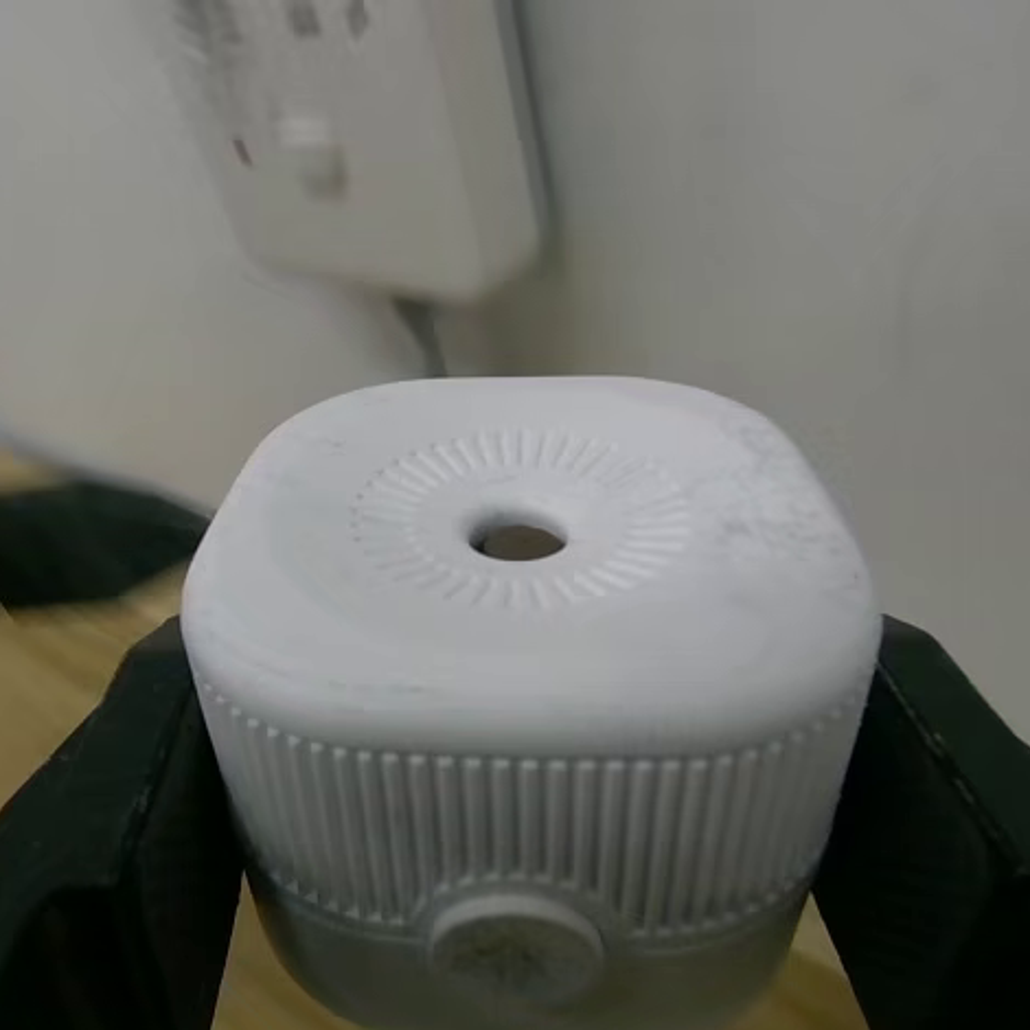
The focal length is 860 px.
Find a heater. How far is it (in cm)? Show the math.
Location: (535, 590)
Opposite edges: (202, 714), (862, 714)
Size in the image = 862 − 202 = 660 px
True size ≈ 5.0 cm
Distance = focal length × true size / size in the image = 860 × 5.0 / 660 = 6.5 cm
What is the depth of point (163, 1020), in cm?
6.5
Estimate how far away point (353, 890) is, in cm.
6.6
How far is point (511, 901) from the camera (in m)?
0.063
